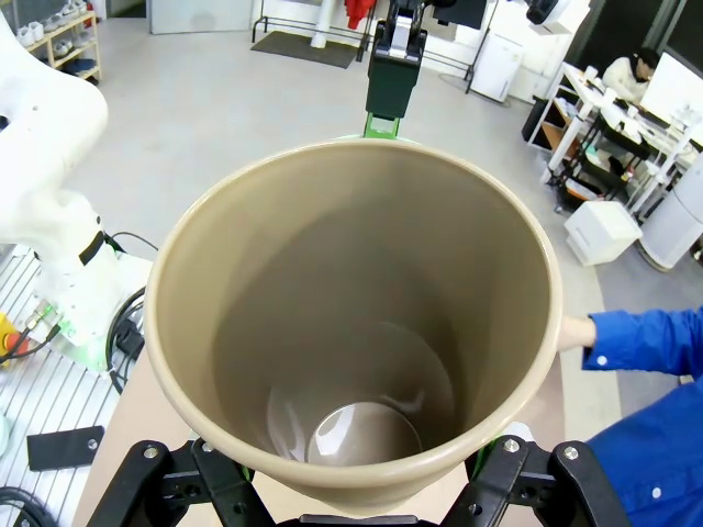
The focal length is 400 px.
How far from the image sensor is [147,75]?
254.9 centimetres

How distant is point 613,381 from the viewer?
5.284 feet

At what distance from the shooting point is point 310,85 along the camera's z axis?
2.764m

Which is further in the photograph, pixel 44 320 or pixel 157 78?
pixel 157 78

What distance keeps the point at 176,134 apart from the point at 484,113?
236.6 cm

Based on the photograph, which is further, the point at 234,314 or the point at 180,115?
the point at 180,115

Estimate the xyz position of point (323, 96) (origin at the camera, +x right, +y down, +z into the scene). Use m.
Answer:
(-0.237, -1.273, 2.677)

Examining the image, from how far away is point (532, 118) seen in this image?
2739 mm

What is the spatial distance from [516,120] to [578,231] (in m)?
1.519

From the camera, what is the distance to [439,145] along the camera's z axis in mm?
2513

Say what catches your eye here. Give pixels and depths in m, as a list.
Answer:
- monitor (672,82): 1.637 m

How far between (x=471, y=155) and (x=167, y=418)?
8.308ft

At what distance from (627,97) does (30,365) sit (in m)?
3.468

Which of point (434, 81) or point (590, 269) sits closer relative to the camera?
point (590, 269)

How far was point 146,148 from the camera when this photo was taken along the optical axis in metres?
2.008

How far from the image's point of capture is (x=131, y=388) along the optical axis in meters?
0.424

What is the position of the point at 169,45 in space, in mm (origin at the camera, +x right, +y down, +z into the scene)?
(-1703, -2073, 2944)

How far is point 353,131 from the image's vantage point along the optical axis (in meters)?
2.447
